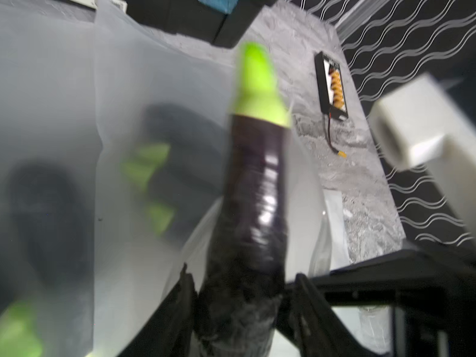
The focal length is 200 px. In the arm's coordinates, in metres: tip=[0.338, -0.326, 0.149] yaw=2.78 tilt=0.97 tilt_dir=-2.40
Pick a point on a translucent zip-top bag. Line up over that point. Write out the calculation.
Translucent zip-top bag: at (54, 94)
Where the gripper would land: (172, 269)
Offset right in the picture: about -0.120 m
Offset up in the picture: about 0.136 m
Picture right, in the arm's axes = (cos(yaw), sin(yaw)) = (cos(2.78), sin(2.78)) = (-0.935, 0.354)
Picture up, in the arm's axes = (-sin(yaw), cos(yaw)) = (-0.354, -0.935)
Move = offset right * picture right + offset up * picture up = -0.120 * (-0.935, 0.354) + 0.136 * (-0.354, -0.935) = (0.064, -0.170) m
New position = tip + move = (0.338, -0.326) + (0.064, -0.170) = (0.402, -0.496) m
Length of the move = sqrt(0.064^2 + (-0.170)^2) = 0.182 m
Lined up before moving (within 0.02 m)? 0.182 >= 0.02, so no
